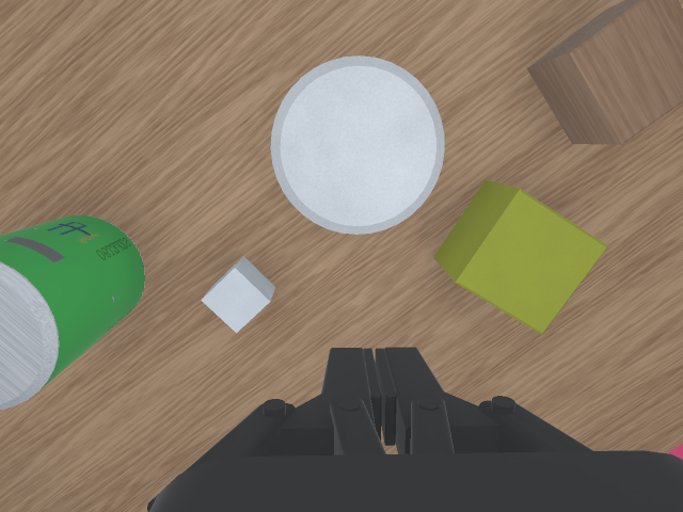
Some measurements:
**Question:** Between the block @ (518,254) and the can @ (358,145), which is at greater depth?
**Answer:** the block

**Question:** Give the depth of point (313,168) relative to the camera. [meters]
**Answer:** approx. 0.178 m

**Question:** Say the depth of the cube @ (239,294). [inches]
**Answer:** approx. 11.2 in

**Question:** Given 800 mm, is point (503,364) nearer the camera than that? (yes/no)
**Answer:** yes

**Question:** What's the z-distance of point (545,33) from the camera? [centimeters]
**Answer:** approx. 28.3 cm

